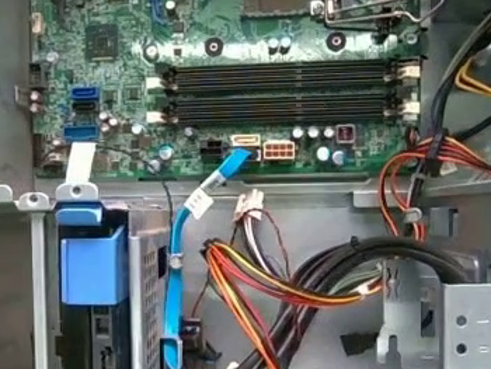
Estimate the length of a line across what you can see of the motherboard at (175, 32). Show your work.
Real size ~ 24.4 cm
Edge pixels: (32, 32), (421, 32)
Size in the image = 421 - 32 = 389 px
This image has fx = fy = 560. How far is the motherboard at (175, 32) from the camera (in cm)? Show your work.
Distance = focal length * real size / size in the image = 560 * 24.4 / 389 = 35.1 cm
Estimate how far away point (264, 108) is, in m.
0.344
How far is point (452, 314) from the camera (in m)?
0.199
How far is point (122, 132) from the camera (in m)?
0.359
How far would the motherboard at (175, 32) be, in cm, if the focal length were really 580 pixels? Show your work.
Distance = focal length * real size / size in the image = 580 * 24.4 / 389 = 36.4 cm
